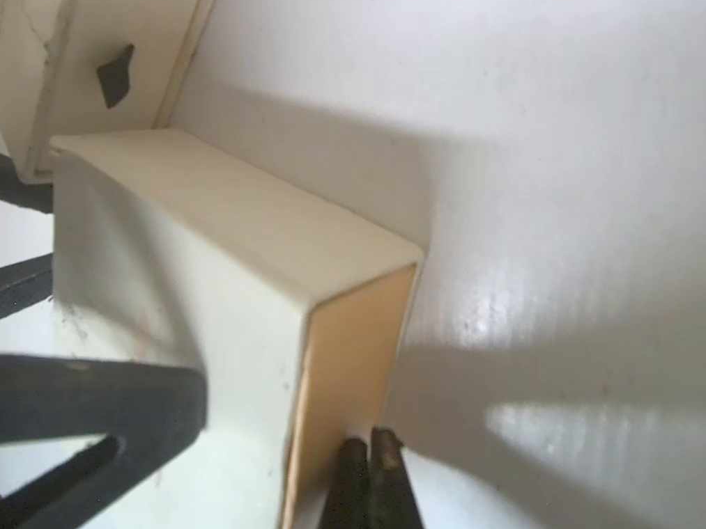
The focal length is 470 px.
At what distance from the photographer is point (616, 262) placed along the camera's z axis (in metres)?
0.075

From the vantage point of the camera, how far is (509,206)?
8.3 cm

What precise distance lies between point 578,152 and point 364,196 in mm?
44

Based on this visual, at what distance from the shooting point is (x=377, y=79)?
0.091 meters

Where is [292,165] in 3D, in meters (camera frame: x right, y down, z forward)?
(-0.015, -0.023, 0.111)

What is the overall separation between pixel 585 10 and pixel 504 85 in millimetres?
16

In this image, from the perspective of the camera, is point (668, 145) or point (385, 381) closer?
point (668, 145)

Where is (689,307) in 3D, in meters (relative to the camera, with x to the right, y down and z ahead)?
(0.050, 0.006, 0.071)

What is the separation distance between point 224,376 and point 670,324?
0.245ft

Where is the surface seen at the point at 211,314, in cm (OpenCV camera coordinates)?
(-2.6, 0.8, 8.9)

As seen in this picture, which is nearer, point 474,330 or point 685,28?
point 685,28

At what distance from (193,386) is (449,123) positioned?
67 mm

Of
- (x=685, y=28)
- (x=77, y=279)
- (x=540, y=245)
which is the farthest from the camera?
(x=77, y=279)

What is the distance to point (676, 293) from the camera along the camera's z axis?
0.071 m

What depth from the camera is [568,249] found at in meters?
0.079

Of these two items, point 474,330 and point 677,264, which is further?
point 474,330

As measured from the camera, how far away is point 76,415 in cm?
8.1

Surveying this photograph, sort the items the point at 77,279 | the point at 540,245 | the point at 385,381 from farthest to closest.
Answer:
the point at 77,279
the point at 385,381
the point at 540,245

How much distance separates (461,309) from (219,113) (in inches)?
3.16

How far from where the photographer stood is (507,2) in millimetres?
73

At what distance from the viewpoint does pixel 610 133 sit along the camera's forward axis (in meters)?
0.070

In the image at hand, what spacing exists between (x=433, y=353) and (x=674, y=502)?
44mm

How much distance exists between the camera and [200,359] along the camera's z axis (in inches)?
3.71
